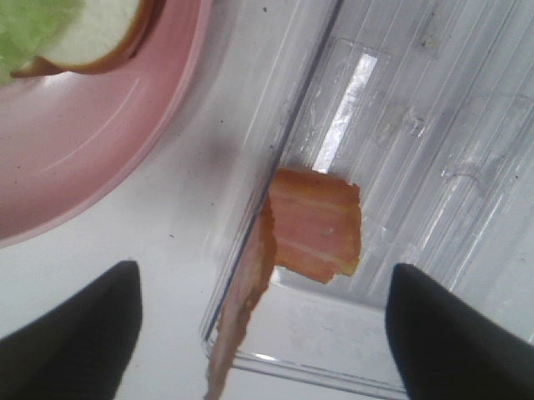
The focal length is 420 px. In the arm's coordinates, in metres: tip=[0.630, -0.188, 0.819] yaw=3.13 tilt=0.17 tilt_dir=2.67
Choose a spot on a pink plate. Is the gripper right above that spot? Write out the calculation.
Pink plate: at (77, 132)
Where the gripper would land: (240, 190)
Gap right in the picture ≈ -0.061 m
Gap up in the picture ≈ 0.029 m
Picture right, in the arm's axes = (cos(yaw), sin(yaw)) = (cos(3.13), sin(3.13)) = (-1.000, 0.012)
Picture up, in the arm's axes = (-sin(yaw), cos(yaw)) = (-0.012, -1.000)
Move = gap right · picture right + gap up · picture up = -0.061 · (-1.000, 0.012) + 0.029 · (-0.012, -1.000) = (0.061, -0.030) m
Goal = tip + move = (0.630, -0.188) + (0.061, -0.030) = (0.691, -0.218) m
Distance to move = √(0.061² + (-0.030)²) = 0.068 m
Lined up (within 0.02 m)? 0.068 ≥ 0.02, so no
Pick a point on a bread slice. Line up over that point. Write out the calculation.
Bread slice: at (103, 37)
Where the gripper would land: (240, 190)
Gap right in the picture ≈ -0.045 m
Gap up in the picture ≈ 0.065 m
Picture right, in the arm's axes = (cos(yaw), sin(yaw)) = (cos(3.13), sin(3.13)) = (-1.000, 0.012)
Picture up, in the arm's axes = (-sin(yaw), cos(yaw)) = (-0.012, -1.000)
Move = gap right · picture right + gap up · picture up = -0.045 · (-1.000, 0.012) + 0.065 · (-0.012, -1.000) = (0.044, -0.066) m
Goal = tip + move = (0.630, -0.188) + (0.044, -0.066) = (0.674, -0.254) m
Distance to move = √(0.044² + (-0.066)²) = 0.079 m
Lined up already (within 0.02 m)? 0.079 ≥ 0.02, so no
